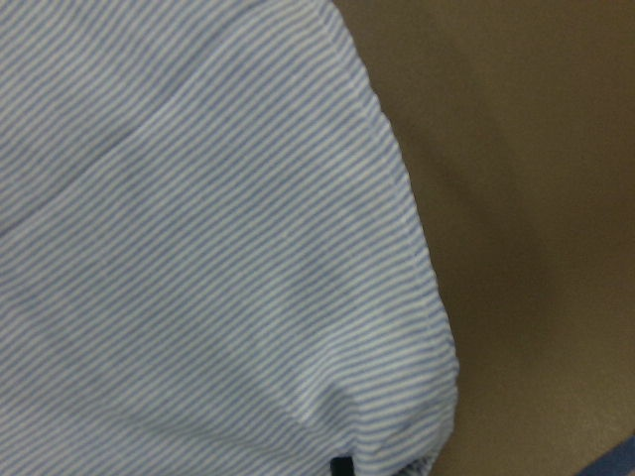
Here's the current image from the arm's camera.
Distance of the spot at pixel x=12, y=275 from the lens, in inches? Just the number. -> 5.7
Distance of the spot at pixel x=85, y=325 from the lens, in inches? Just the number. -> 5.8
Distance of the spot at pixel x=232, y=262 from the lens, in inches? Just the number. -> 5.7
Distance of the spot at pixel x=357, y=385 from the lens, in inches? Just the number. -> 5.2
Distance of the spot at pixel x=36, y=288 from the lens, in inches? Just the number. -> 5.7
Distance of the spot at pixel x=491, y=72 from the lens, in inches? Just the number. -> 5.9
